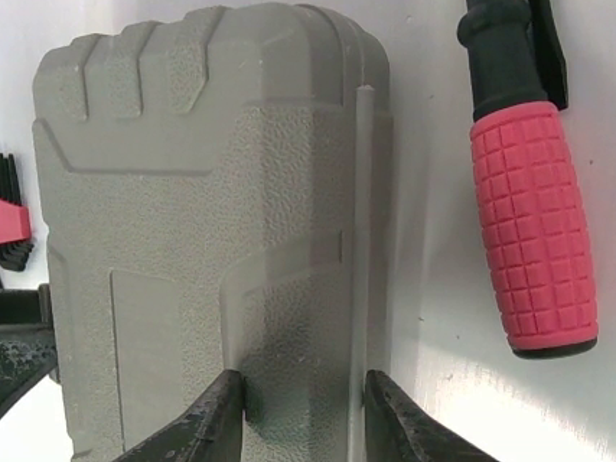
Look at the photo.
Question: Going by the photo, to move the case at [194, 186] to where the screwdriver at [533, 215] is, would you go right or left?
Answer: right

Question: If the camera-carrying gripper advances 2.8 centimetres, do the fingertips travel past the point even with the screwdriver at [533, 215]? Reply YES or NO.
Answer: YES

